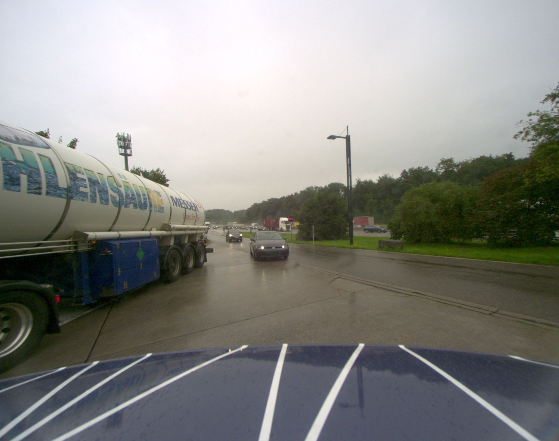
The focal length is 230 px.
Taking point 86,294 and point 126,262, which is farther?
point 126,262

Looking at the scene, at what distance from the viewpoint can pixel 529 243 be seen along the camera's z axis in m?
9.89

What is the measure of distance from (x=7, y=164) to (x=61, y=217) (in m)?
0.94

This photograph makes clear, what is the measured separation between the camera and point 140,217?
229 inches

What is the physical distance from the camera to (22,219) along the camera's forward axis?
3189mm

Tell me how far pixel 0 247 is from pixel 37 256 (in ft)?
2.60

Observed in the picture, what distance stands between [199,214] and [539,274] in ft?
39.8

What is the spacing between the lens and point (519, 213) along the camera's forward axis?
1027 cm

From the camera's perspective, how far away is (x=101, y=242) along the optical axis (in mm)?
4528

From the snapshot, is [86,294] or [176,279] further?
[176,279]

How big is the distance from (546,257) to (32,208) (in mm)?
14846

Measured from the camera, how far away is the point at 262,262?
1127 cm

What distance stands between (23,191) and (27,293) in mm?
1661

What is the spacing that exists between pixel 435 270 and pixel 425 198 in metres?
5.72

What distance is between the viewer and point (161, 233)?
280 inches

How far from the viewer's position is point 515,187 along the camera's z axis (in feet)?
37.6

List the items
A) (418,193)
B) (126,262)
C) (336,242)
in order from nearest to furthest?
(126,262), (418,193), (336,242)

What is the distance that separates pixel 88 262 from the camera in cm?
446

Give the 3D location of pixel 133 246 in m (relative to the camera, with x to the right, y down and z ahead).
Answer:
(-3.49, 0.65, 5.52)

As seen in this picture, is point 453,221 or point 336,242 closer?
point 453,221

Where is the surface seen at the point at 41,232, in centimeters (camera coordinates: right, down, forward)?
(-357, 19, 350)

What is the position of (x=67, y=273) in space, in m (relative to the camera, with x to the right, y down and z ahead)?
(-3.78, 0.96, 4.11)

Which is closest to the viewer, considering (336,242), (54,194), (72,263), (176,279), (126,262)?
(54,194)
